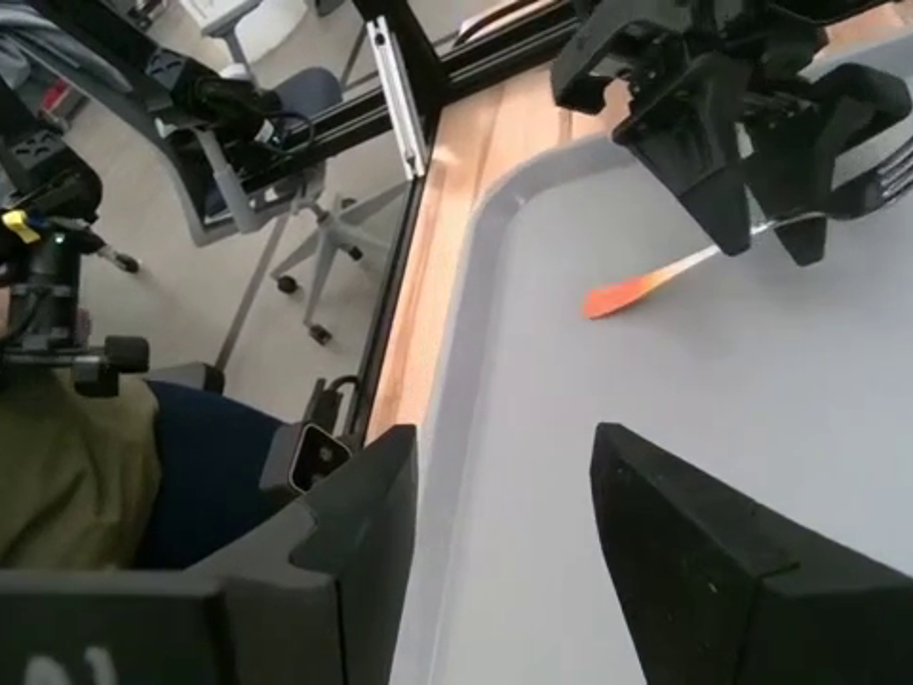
Question: Quick one: lateral offset from the jaws to the fork? Reply in plain English.
Answer: Should be 8.1in right.

Question: How far is the fork from the tool's pointing line, up or down, in the wrist camera image? Reply in plain English.
Answer: I'd say 1.1in up.

Question: Project the fingertip-to-fork vector onto the approach axis: how long is it? Reply in plain English.
Answer: Something like 8.3in.

